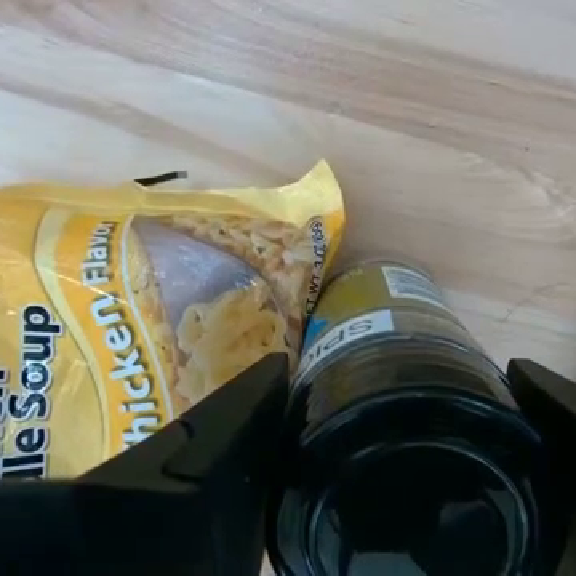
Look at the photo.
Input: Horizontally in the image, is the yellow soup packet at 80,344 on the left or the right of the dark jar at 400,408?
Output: left
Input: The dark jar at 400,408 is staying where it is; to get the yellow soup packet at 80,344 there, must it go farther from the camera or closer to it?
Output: closer
